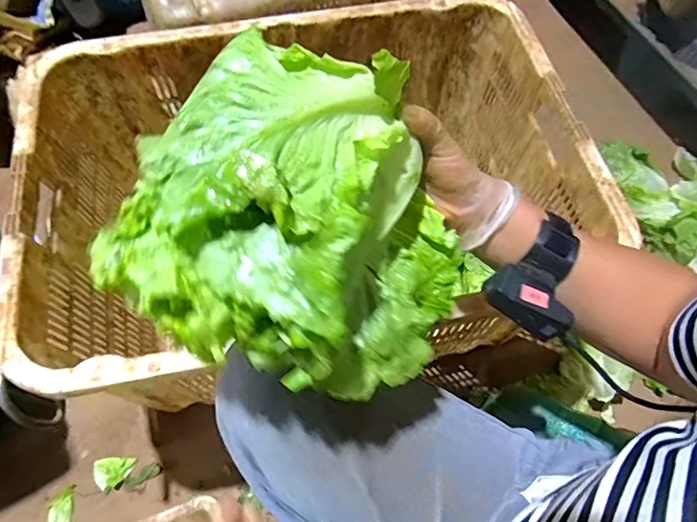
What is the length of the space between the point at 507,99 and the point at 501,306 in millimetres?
475

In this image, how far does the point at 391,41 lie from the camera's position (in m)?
0.73

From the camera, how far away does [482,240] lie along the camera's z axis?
395 mm

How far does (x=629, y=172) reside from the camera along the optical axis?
0.99 m

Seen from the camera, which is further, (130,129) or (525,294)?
(130,129)

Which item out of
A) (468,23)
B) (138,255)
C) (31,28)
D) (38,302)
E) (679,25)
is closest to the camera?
(138,255)

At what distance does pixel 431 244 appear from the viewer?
371mm

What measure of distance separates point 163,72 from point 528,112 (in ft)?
1.71

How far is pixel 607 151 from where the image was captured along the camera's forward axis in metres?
1.04

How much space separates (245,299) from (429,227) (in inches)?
6.52

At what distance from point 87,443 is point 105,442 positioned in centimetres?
2.8

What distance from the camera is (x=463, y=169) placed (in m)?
0.37

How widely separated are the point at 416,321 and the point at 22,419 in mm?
404

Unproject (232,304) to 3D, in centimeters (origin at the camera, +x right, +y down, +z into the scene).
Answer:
(-6.3, 2.3, 26.2)

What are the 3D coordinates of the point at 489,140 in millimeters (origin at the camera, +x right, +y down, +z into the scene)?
(234, -199, 805)

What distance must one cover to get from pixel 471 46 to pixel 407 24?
0.11 metres

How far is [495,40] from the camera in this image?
71.9 cm

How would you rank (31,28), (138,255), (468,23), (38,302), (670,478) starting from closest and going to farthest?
(670,478) → (138,255) → (38,302) → (468,23) → (31,28)

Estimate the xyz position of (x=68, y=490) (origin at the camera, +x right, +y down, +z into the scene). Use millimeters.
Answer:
(-426, 349, 737)

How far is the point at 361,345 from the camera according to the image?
0.31 metres

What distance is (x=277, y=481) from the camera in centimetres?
40.0

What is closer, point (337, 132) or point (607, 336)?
point (337, 132)

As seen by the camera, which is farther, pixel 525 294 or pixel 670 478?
pixel 525 294
